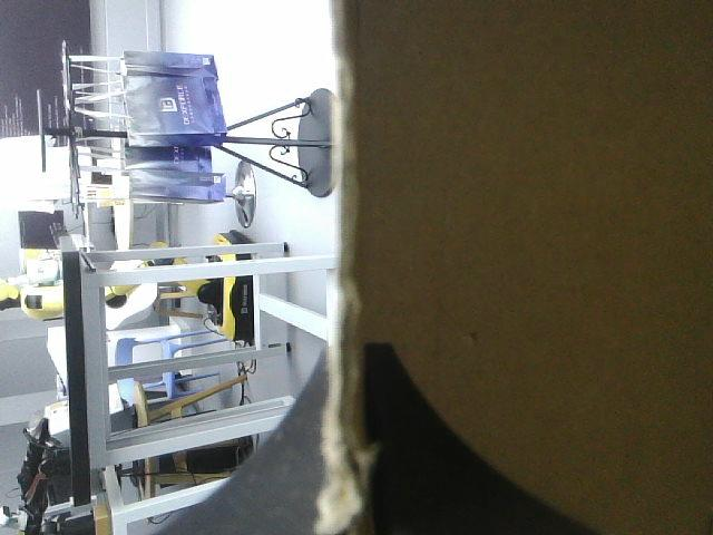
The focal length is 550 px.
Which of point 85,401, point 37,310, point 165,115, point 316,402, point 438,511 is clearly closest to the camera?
point 438,511

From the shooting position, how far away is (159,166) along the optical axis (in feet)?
8.277

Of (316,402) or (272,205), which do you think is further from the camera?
(272,205)

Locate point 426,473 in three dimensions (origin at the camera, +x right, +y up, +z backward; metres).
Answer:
(0.009, -0.030, -0.071)

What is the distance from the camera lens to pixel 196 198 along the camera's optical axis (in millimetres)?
2570

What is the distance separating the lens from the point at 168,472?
3500mm

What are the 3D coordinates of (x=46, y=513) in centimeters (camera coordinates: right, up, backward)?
(-105.2, -94.2, -191.4)

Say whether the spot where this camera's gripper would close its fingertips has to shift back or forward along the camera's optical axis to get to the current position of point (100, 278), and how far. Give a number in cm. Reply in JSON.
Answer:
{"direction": "forward", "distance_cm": 172.4}

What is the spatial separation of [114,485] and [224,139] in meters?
1.499

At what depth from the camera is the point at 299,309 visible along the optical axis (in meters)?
3.034

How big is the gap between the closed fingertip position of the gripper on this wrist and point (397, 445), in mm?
42

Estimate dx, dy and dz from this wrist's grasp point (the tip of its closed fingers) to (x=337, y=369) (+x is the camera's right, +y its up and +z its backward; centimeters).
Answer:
(-0.4, 0.7, 1.7)

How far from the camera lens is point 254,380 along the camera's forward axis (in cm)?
401.3

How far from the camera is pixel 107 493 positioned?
204.3cm

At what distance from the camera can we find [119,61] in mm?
2409

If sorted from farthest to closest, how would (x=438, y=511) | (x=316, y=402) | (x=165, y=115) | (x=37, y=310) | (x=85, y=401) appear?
(x=37, y=310) > (x=165, y=115) > (x=85, y=401) > (x=316, y=402) > (x=438, y=511)

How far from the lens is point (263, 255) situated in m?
3.574

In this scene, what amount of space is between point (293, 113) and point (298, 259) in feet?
3.645

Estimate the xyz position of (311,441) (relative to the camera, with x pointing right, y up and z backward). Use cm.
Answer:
(-0.6, -2.9, -8.0)

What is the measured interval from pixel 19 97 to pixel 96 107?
284.1 cm

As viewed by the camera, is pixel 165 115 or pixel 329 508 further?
pixel 165 115

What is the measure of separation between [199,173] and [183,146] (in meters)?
0.140

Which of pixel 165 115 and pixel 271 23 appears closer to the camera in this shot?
pixel 165 115

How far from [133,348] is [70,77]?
300.2 centimetres

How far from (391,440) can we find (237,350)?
11.955ft

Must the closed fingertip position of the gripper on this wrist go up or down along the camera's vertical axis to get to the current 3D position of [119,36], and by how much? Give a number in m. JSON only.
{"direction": "up", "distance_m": 1.917}

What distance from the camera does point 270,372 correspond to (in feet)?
12.362
